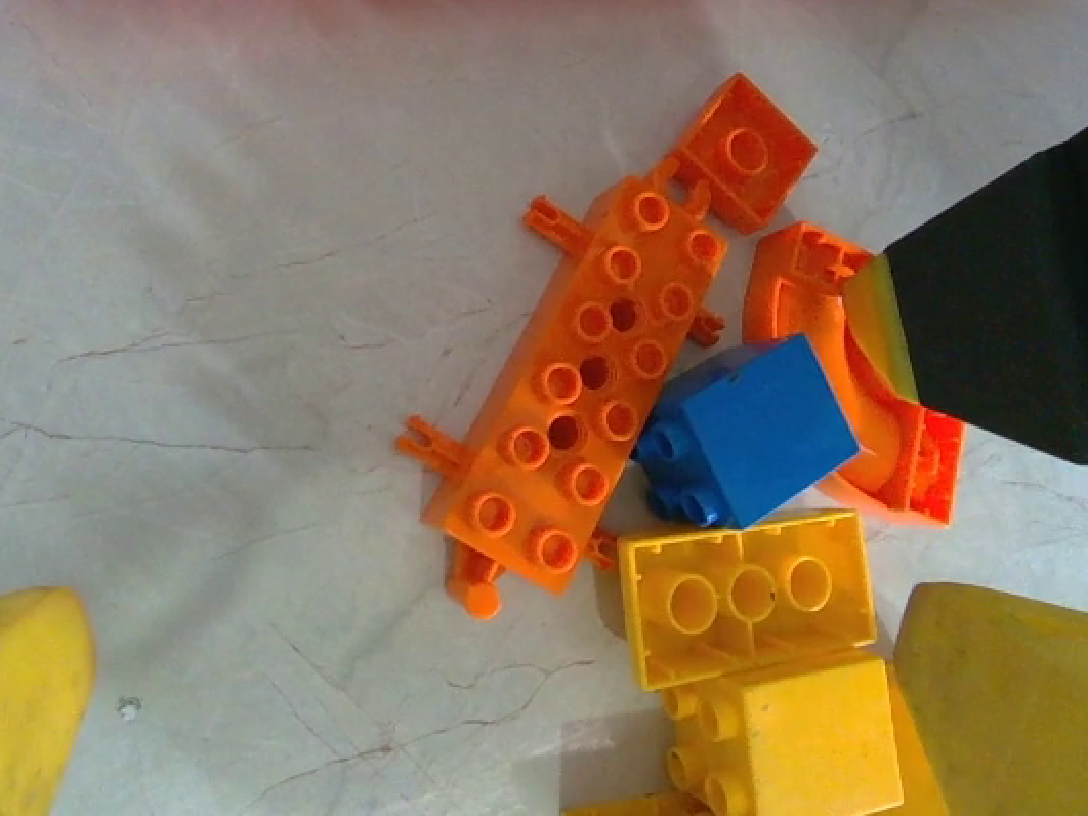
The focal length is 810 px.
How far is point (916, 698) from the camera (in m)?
0.091
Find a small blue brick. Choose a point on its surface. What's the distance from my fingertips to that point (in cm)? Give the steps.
Where the fingertips would meet: pixel (492, 631), depth ≈ 9.3 cm
Small blue brick: pixel (746, 431), depth ≈ 17.9 cm
Ahead = object depth − fingertip depth = 17.9 − 9.3 = 8.6 cm
Right of the fingertips ≈ 5.7 cm
Down from the fingertips ≈ -1.2 cm
Total distance = √(ahead² + right² + down²) = √(8.6² + 5.7² + (-1.2)²) = 10.4 cm
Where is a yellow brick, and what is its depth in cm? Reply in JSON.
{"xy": [724, 601], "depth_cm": 18.3}
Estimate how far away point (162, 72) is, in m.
0.183
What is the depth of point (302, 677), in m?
0.172
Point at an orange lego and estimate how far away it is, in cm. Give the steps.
Pixel: (740, 148)
Edge pixels: (700, 115), (784, 199)
Apparent size = √((784 − 700)² + (199 − 115)²) = 119 px
Real size ≈ 3.3 cm
Distance from the camera = focal length × real size ÷ apparent size = 810 × 3.3 ÷ 119 = 22.5 cm
